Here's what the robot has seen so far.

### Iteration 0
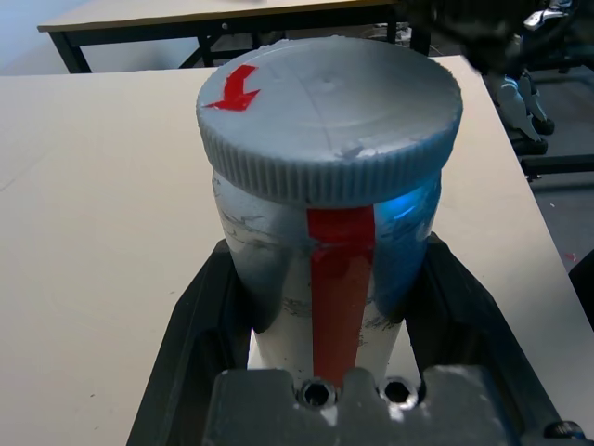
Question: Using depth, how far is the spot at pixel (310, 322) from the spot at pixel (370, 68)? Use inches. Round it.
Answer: approximately 3 inches

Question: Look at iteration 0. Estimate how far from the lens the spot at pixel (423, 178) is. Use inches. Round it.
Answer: approximately 3 inches

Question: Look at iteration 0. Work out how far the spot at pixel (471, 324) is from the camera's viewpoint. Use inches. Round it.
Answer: approximately 3 inches


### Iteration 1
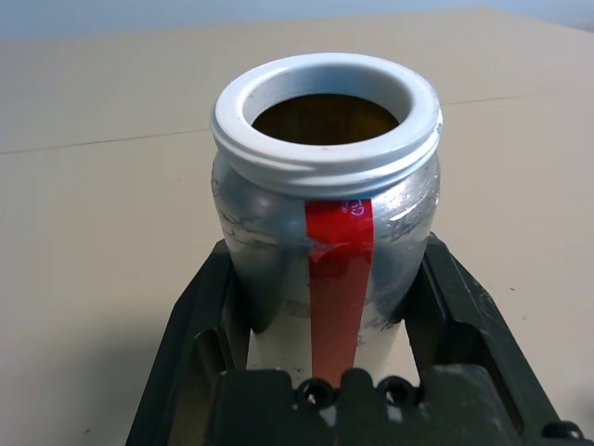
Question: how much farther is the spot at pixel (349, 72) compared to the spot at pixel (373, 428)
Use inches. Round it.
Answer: approximately 1 inch


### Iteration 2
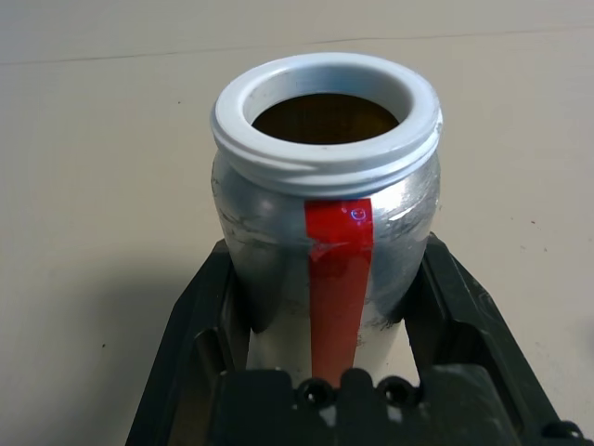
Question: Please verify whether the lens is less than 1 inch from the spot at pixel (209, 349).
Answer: nope

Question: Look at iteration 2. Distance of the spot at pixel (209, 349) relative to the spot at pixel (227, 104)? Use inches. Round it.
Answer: approximately 2 inches

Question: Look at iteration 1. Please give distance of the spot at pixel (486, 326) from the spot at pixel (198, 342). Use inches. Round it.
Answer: approximately 2 inches

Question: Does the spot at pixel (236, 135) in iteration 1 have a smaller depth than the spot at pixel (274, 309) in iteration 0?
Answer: yep

